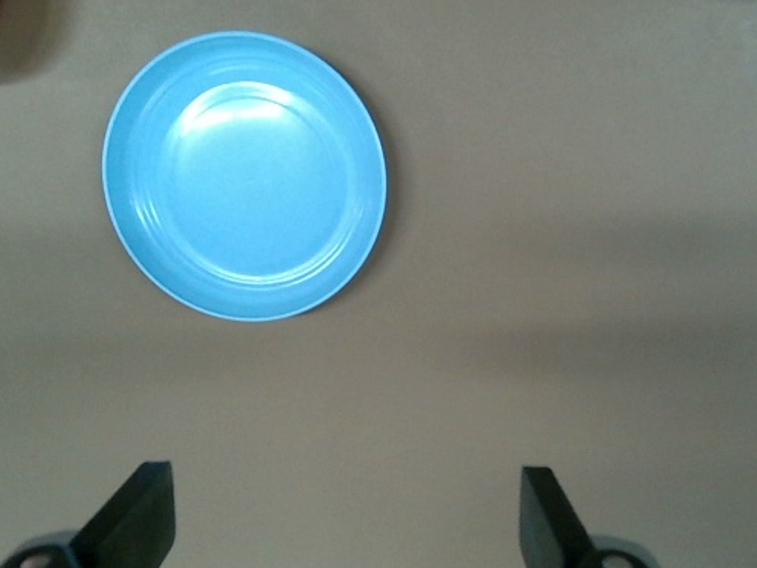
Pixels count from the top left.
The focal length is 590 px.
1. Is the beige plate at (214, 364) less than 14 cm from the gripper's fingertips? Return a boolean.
Beige plate not found.
